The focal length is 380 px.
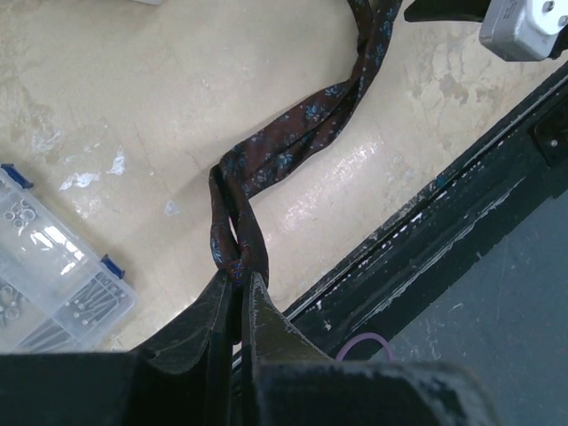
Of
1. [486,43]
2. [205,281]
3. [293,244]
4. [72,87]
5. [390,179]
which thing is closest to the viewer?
[486,43]

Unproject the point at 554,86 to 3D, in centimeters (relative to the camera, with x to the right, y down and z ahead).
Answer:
(37.3, -17.5, 55.0)

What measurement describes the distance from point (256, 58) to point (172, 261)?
239 millimetres

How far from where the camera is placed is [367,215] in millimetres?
483

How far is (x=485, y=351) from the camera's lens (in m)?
0.561

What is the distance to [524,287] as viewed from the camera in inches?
22.42

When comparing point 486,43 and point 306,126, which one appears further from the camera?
point 306,126

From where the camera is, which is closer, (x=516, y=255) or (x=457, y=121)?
(x=457, y=121)

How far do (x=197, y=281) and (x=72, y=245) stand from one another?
0.442 feet

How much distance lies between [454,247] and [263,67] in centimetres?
33.8

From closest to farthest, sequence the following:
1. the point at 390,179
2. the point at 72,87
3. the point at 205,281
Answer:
the point at 72,87, the point at 205,281, the point at 390,179

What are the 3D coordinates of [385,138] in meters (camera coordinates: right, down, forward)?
(0.123, -0.091, 0.478)

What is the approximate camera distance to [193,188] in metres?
0.410

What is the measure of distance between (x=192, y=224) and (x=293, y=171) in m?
0.130

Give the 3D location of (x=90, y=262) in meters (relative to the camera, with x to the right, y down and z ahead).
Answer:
(-0.191, 0.049, 0.365)

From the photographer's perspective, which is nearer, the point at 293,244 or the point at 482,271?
the point at 293,244

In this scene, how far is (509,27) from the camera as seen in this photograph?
22.9 centimetres

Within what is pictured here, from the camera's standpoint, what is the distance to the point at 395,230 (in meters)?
0.497

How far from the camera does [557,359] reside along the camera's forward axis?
0.608 meters

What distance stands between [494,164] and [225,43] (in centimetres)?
38.5

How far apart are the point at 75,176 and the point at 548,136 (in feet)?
1.965

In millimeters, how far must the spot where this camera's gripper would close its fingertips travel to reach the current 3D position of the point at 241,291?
30

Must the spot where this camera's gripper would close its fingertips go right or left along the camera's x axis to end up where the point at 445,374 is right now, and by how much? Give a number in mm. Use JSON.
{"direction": "right", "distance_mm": 31}

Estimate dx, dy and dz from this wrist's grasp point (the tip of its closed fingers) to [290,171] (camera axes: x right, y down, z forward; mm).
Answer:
(23, -71, 281)

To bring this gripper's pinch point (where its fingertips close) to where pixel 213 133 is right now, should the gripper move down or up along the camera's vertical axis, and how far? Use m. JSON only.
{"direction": "up", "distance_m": 0.111}

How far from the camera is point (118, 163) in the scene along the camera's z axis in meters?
0.382

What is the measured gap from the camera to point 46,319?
37.0 cm
